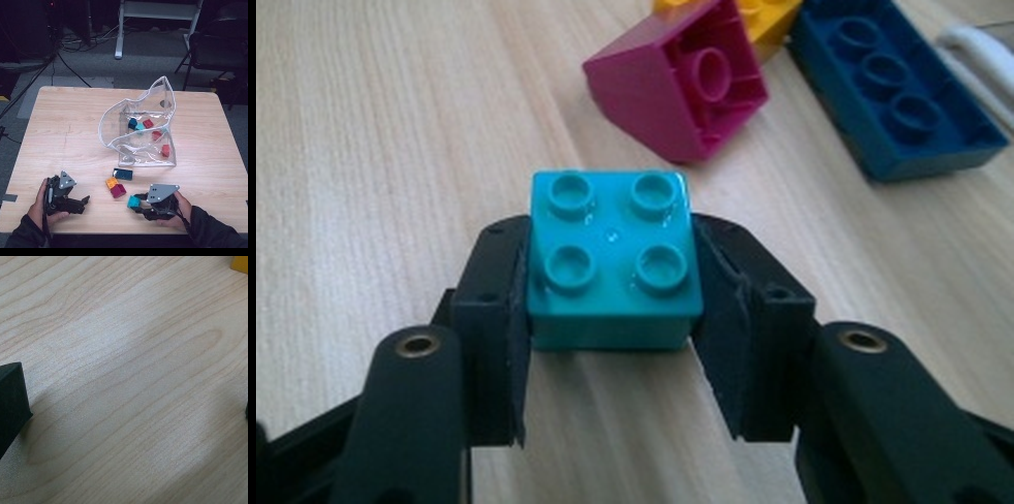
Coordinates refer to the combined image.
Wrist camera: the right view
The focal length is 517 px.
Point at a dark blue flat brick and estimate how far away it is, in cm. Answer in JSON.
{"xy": [897, 86], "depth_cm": 13.9}
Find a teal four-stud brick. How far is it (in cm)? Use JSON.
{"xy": [612, 259], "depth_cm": 8.4}
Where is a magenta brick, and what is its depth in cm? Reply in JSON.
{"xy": [683, 74], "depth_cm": 12.6}
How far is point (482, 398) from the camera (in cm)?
6.9
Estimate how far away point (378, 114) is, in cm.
14.2
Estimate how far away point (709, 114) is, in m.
0.133
